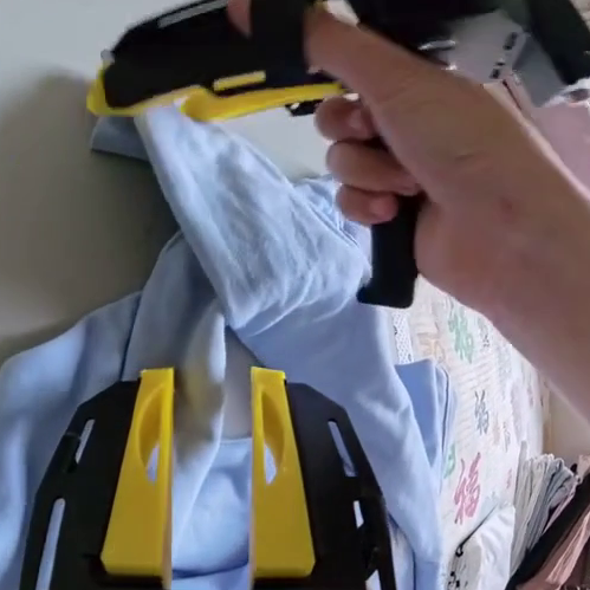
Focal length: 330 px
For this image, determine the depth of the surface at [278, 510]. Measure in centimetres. 6.5 centimetres
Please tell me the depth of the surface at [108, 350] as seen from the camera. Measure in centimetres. 16.2 centimetres
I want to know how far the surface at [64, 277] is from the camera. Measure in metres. 0.169 metres
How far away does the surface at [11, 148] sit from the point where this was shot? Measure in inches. 6.5 inches
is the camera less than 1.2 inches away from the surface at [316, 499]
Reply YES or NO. NO
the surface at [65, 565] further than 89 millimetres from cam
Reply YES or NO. NO
